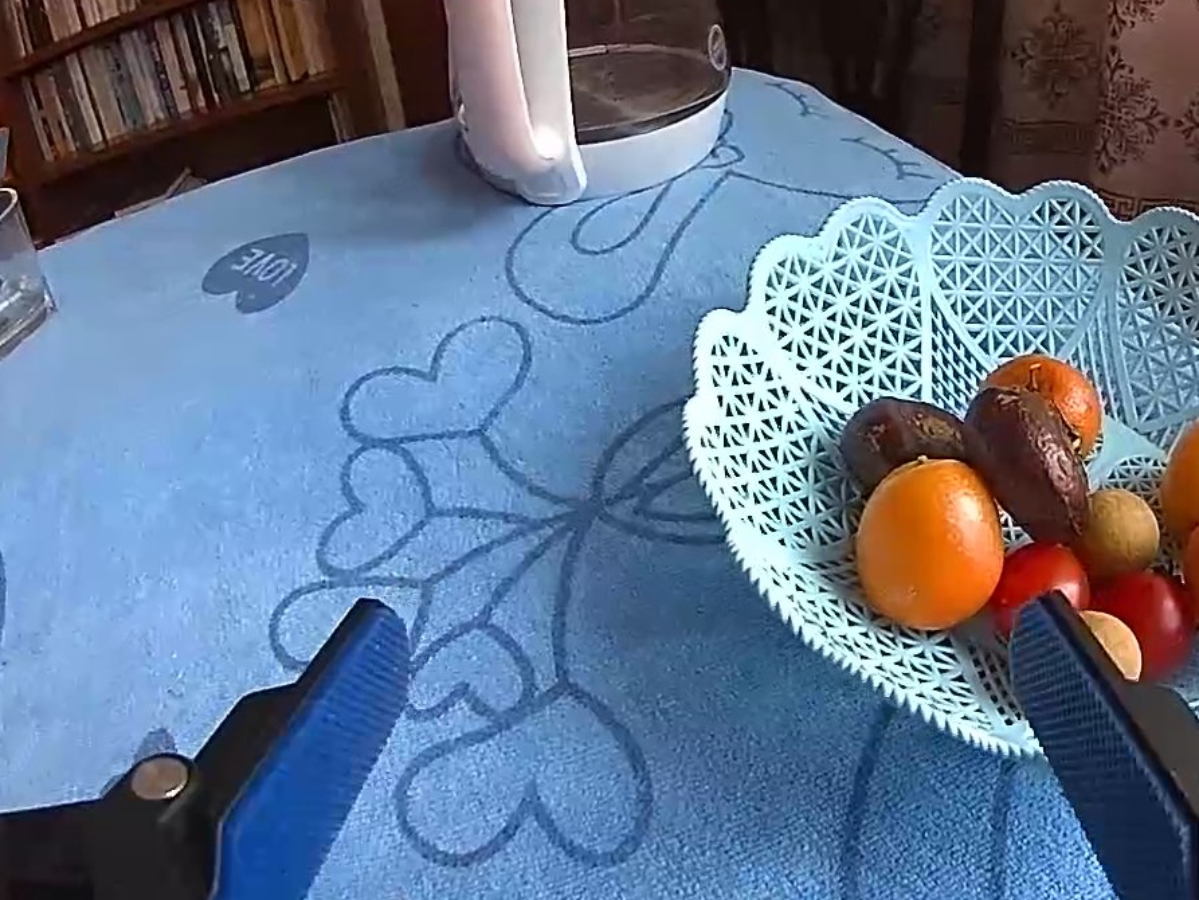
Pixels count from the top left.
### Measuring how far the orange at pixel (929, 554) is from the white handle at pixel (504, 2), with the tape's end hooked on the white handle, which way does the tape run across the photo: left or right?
Right

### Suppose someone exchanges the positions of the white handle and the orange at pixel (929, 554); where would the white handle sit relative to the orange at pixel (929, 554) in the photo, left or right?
Right

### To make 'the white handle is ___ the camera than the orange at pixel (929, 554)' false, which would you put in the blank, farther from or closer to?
Closer to

